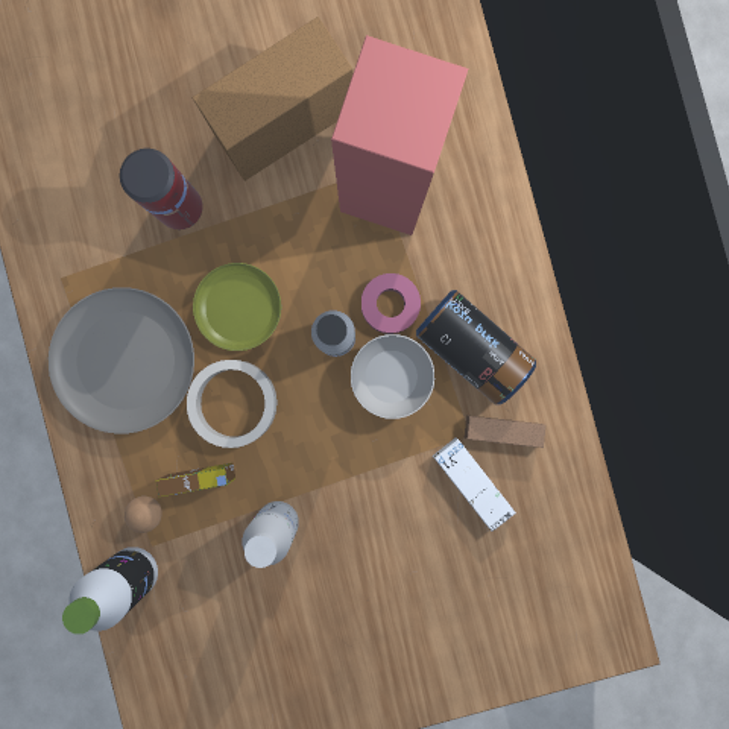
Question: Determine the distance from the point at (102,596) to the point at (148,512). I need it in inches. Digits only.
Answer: 4.5

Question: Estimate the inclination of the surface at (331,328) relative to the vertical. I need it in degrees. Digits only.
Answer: 90

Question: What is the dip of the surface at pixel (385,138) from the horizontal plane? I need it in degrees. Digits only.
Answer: 0

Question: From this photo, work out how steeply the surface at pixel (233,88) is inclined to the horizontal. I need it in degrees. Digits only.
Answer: 0

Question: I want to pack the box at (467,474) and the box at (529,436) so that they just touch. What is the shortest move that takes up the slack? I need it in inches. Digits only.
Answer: 0.3

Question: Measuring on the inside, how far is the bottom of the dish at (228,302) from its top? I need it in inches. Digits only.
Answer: 0.5

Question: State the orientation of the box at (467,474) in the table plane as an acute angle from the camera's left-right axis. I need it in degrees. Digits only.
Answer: 52

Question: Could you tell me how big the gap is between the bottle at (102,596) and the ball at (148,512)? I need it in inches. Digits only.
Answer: 0.9

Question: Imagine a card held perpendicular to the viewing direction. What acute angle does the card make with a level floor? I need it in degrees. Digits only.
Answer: 1

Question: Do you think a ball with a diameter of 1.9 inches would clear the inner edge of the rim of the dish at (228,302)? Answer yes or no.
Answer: yes

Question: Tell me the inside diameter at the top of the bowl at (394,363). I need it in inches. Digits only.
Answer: 3.4

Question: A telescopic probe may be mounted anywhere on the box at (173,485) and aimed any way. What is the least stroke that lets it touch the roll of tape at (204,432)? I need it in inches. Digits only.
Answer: 0.7

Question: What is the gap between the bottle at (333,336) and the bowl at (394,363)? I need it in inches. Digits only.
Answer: 0.4

